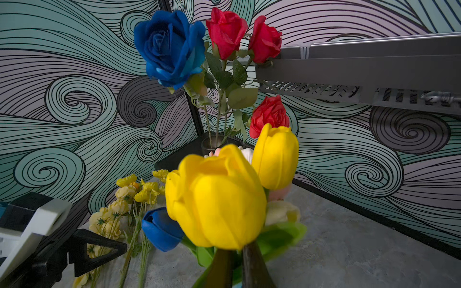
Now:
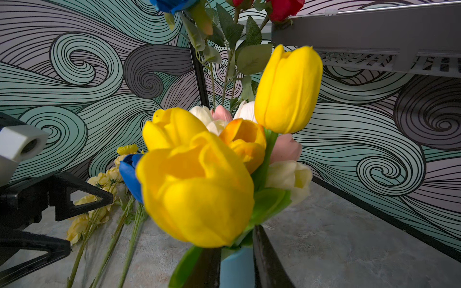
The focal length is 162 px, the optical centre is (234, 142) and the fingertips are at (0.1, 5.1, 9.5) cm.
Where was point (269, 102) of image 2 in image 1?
[260, 168]
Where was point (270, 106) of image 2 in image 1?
[261, 171]
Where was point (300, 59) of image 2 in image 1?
[280, 141]
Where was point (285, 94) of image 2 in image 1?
[271, 165]
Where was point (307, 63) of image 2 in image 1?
[285, 144]
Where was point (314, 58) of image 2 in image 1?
[288, 139]
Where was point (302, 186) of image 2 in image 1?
[294, 221]
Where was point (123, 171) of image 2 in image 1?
[145, 228]
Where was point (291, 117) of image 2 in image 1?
[277, 179]
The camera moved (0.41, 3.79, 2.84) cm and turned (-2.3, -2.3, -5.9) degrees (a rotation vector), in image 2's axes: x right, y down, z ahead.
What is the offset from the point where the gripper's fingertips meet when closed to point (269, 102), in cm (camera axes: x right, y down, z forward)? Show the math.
In image 1: (260, 168)
Lens distortion: small, but non-square pixels can throw off triangulation
Estimated depth ≈ 9.0 cm
Right of the camera = (x − centre x) × depth ÷ focal length = (269 − 234) × 9.0 ÷ 162 = 1.9 cm
Down from the camera = (y − centre y) × depth ÷ focal length = (102 − 142) × 9.0 ÷ 162 = -2.2 cm
Offset = (right, down, depth) − fingertips = (1.9, -2.2, 9.0) − (0.1, 5.1, 9.5) = (1.8, -7.3, -0.5) cm
Is that point where the fingertips would close? no
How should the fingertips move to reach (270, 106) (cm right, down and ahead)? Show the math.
In image 1: (261, 171)
Lens distortion: small, but non-square pixels can throw off triangulation
Estimated depth ≈ 8.9 cm
Right of the camera = (x − centre x) × depth ÷ focal length = (270 − 234) × 8.9 ÷ 162 = 2.0 cm
Down from the camera = (y − centre y) × depth ÷ focal length = (106 − 142) × 8.9 ÷ 162 = -2.0 cm
Offset = (right, down, depth) − fingertips = (2.0, -2.0, 8.9) − (0.1, 5.1, 9.5) = (1.9, -7.1, -0.6) cm
Is that point where the fingertips would close? no
